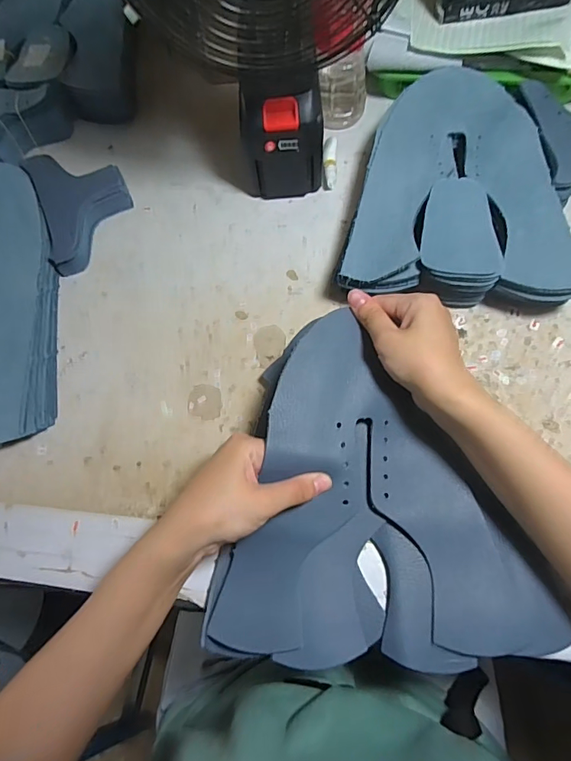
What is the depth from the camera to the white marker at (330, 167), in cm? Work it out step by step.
Edge pixels: (330, 137), (329, 190)
Actual size across the view: about 5.7 cm
Apparent size = sqrt((330 - 329)^2 + (190 - 137)^2) = 53 px
Focal length: about 450 px
Depth = focal length * actual size / apparent size = 450 * 5.7 / 53 = 48.4 cm
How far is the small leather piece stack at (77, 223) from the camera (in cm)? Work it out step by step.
Edge pixels: (42, 154), (79, 273)
Actual size across the view: about 13.0 cm
Apparent size = sqrt((79 - 42)^2 + (273 - 154)^2) = 125 px
Depth = focal length * actual size / apparent size = 450 * 13.0 / 125 = 46.8 cm
